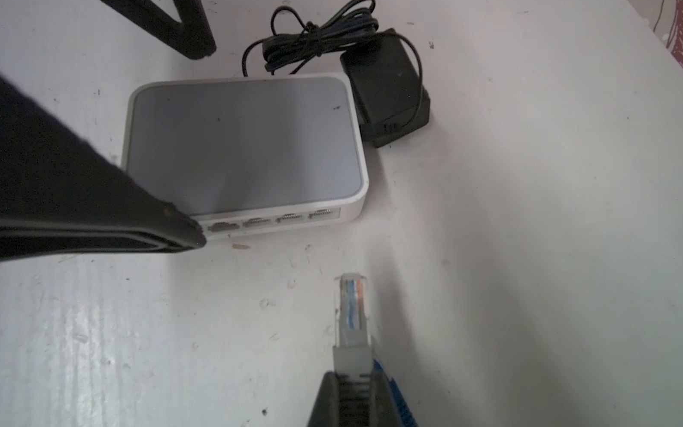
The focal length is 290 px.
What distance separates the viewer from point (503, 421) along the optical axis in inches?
5.12

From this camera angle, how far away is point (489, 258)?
0.525 feet

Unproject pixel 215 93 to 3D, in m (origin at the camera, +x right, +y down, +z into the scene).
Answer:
(-0.059, -0.053, 0.142)

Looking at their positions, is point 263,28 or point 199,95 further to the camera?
point 263,28

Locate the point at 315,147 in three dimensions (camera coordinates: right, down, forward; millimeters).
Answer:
(-12, -28, 135)

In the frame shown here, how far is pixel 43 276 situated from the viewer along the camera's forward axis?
0.414 feet

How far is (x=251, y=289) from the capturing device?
0.446ft

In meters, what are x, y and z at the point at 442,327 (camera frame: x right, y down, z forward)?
(0.051, 0.054, 0.142)

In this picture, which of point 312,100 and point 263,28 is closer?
point 312,100

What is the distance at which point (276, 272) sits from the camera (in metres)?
0.140

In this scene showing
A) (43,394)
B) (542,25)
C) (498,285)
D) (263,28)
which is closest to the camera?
(43,394)

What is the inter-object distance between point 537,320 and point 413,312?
0.233 feet

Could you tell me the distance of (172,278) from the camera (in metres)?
0.133

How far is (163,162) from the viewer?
0.418ft

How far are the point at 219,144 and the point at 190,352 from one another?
3.32 inches

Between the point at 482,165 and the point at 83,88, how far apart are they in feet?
0.760

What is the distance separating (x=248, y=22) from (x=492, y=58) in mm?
182

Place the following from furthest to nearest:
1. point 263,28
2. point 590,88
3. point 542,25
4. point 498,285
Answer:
1. point 542,25
2. point 590,88
3. point 263,28
4. point 498,285

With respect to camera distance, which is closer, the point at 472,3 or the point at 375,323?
the point at 375,323

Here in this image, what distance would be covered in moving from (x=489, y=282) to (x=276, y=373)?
4.58 inches

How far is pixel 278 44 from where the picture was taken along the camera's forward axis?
0.154 m

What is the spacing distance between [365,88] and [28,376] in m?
0.183

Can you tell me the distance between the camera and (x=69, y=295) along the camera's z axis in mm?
125
